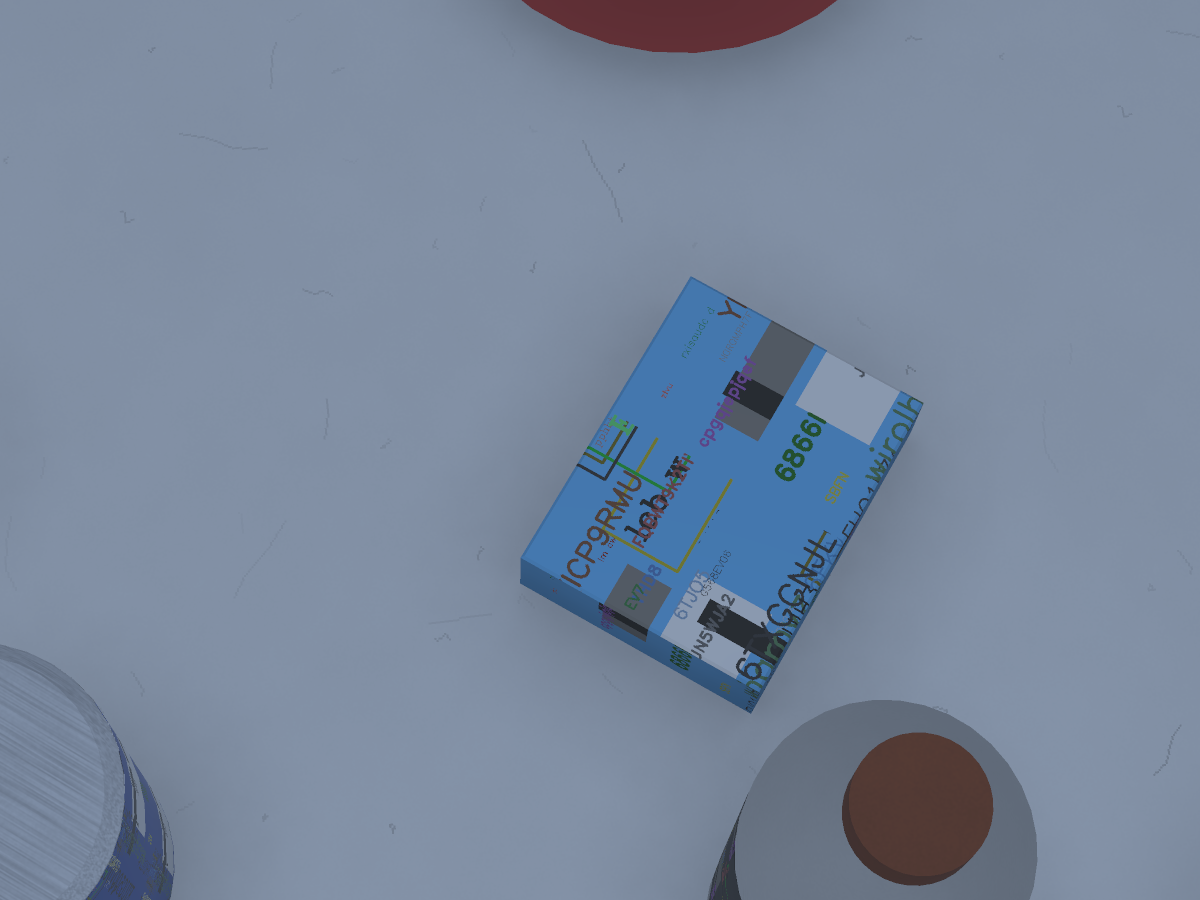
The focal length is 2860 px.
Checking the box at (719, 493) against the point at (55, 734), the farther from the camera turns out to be the box at (719, 493).
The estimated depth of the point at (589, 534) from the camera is 0.757 m.
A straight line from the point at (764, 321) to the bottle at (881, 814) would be 0.216 m long.
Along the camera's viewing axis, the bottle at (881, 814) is 0.590 m out.
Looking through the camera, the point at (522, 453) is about 0.793 m away.
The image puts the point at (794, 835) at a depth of 0.624 m.
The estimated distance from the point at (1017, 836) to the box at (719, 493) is 0.160 m.
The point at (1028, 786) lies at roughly 0.770 m from the camera.
